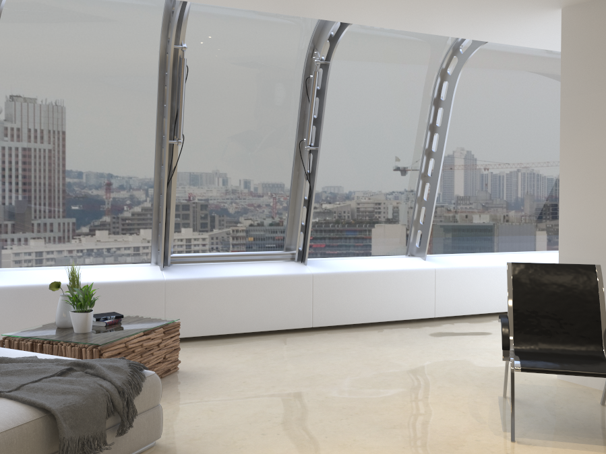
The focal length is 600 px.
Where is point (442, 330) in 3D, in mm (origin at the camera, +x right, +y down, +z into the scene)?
(1521, 1127, 6500)

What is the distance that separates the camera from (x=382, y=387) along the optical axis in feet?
14.7

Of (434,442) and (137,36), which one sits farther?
(137,36)

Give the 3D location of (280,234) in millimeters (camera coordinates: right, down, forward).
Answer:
(-255, 78, 6686)

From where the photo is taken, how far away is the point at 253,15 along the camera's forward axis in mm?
5593

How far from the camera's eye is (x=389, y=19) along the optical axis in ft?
16.1

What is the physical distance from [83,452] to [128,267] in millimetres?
3218

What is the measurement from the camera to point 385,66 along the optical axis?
6435 millimetres

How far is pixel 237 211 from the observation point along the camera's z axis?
6.42m

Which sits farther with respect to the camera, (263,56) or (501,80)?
(501,80)

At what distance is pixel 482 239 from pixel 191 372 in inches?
175

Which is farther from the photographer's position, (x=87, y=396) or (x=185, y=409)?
(x=185, y=409)

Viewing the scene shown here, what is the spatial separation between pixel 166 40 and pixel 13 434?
395cm

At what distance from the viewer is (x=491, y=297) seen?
7.24 metres

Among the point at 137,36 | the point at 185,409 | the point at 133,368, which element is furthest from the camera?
the point at 137,36

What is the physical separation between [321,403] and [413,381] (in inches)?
34.7

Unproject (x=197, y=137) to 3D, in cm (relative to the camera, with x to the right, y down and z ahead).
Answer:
(-106, -90, 602)

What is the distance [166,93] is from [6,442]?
12.6 ft

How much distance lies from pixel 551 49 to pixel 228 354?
14.0ft

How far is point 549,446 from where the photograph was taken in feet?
11.0

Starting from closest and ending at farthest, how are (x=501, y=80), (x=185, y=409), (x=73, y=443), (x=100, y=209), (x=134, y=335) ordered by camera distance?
(x=73, y=443)
(x=185, y=409)
(x=134, y=335)
(x=100, y=209)
(x=501, y=80)

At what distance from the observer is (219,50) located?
579cm

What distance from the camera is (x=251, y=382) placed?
182 inches
